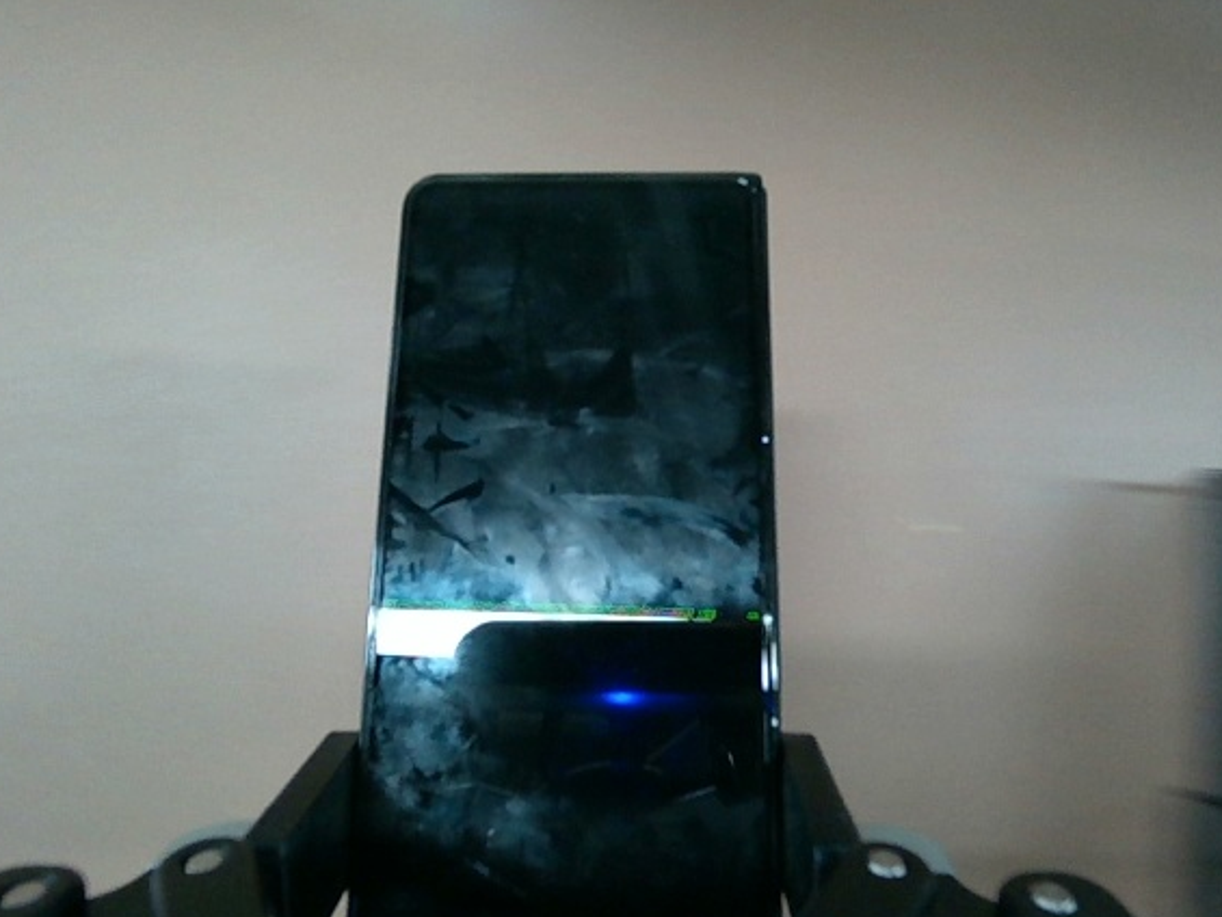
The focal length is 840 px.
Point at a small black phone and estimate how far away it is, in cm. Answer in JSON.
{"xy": [572, 768], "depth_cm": 14.0}
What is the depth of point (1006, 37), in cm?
36.2
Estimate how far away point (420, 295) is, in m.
0.165
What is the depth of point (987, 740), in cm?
33.6
